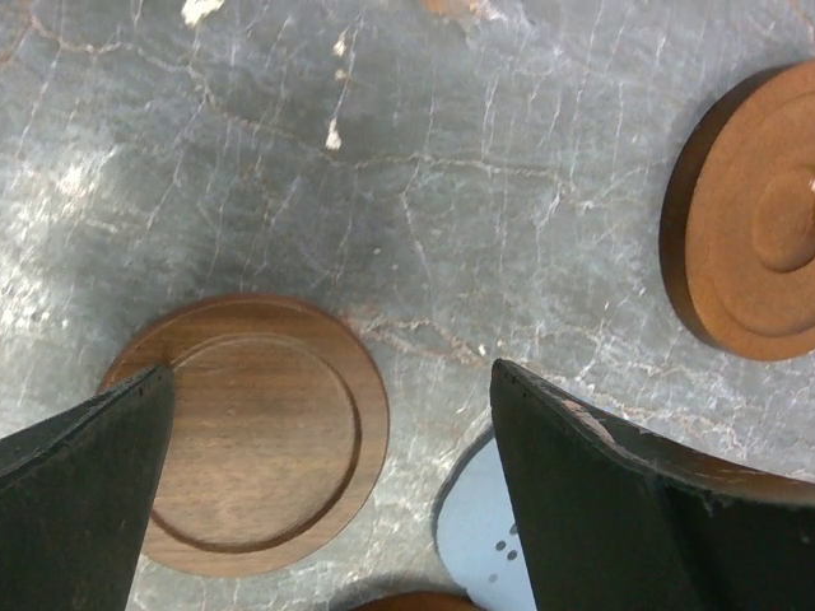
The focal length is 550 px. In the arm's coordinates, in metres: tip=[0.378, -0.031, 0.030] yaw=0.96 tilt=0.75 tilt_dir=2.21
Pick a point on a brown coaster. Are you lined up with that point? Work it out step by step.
Brown coaster: at (280, 414)
Spot straight below the gripper: (315, 361)
Offset right in the image ≈ -0.010 m
Offset up in the image ≈ -0.015 m
Image right, in the arm's axes = (cos(yaw), sin(yaw)) = (cos(0.96), sin(0.96)) = (0.574, 0.819)
Image up, in the arm's axes = (-sin(yaw), cos(yaw)) = (-0.819, 0.574)
Move = offset right * image right + offset up * image up = -0.010 * (0.574, 0.819) + (-0.015) * (-0.819, 0.574) = (0.007, -0.017) m
Target = tip + move = (0.378, -0.031) + (0.007, -0.017) = (0.385, -0.048) m
Distance to move = sqrt(0.007^2 + (-0.017)^2) = 0.018 m
Lined up (within 0.02 m)? 0.018 < 0.02, so yes
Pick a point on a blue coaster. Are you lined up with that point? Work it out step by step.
Blue coaster: at (479, 544)
Spot straight below the gripper: (315, 361)
Offset right in the image ≈ 0.063 m
Offset up in the image ≈ -0.077 m
Image right, in the arm's axes = (cos(yaw), sin(yaw)) = (cos(0.96), sin(0.96)) = (0.574, 0.819)
Image up, in the arm's axes = (-sin(yaw), cos(yaw)) = (-0.819, 0.574)
Move = offset right * image right + offset up * image up = 0.063 * (0.574, 0.819) + (-0.077) * (-0.819, 0.574) = (0.099, 0.007) m
Target = tip + move = (0.378, -0.031) + (0.099, 0.007) = (0.477, -0.024) m
Distance to move = sqrt(0.099^2 + 0.007^2) = 0.099 m
Lined up (within 0.02 m)? 0.099 >= 0.02, so no
